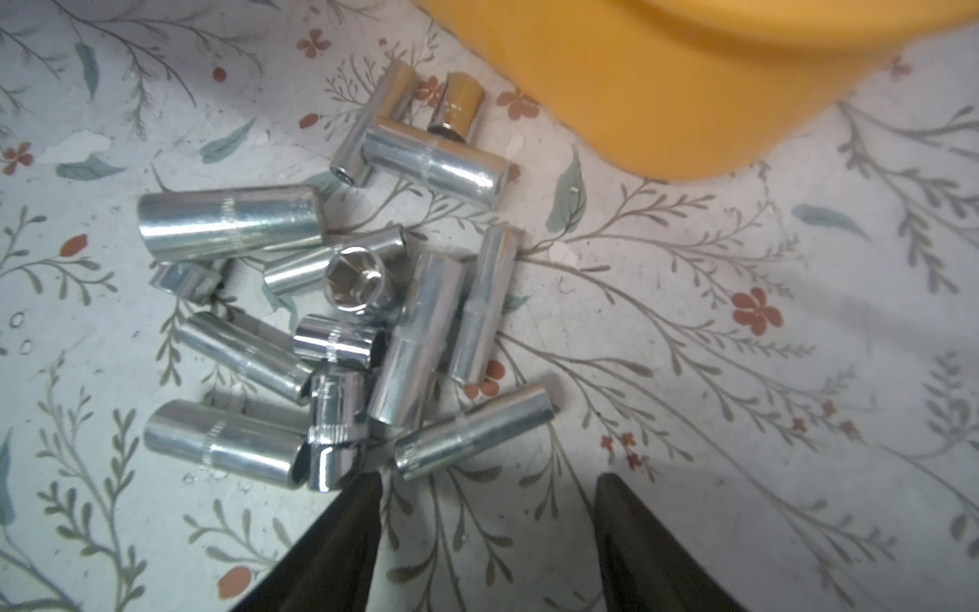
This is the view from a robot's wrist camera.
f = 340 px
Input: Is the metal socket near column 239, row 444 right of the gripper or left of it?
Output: left
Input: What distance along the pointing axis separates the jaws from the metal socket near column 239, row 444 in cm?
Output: 0.7 cm
